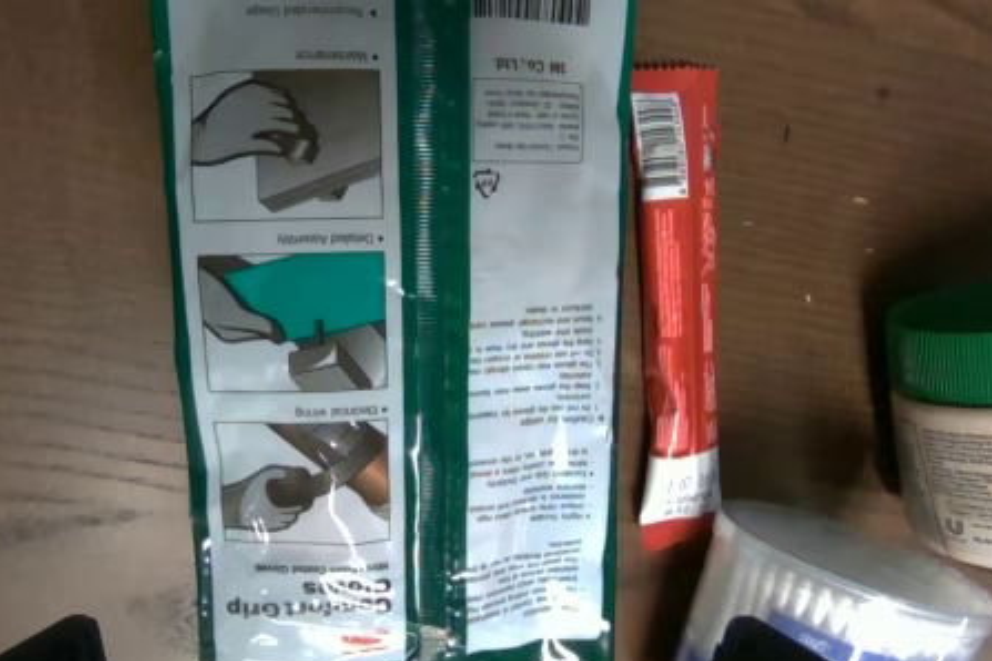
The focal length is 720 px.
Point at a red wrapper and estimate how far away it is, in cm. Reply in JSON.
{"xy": [675, 89], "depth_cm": 22.0}
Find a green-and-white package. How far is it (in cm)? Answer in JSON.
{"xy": [398, 131], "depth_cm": 19.4}
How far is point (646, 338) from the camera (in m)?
0.23
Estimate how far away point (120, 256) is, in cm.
20.5
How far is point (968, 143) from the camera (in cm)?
25.0
